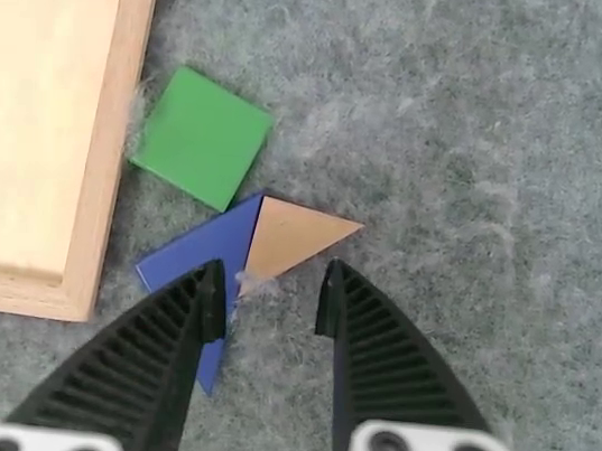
To be in the horizontal centre of the wrist-camera image, the wooden tray located at [19, 24] would need to be nudged to the right.
As the camera sees it, getting the wooden tray located at [19, 24] to the green square located at [203, 134] takes a move of 2 in to the right, 1 in down and 0 in back.
The horizontal direction the wooden tray located at [19, 24] must move in the image to reach the small tan triangle located at [293, 233] is right.
For the blue triangle located at [223, 238] to get to the wooden tray located at [19, 24], it must be dragged across the image to the left.
The way the green square must go, vertically in the frame, to land at the blue triangle located at [223, 238] is down.
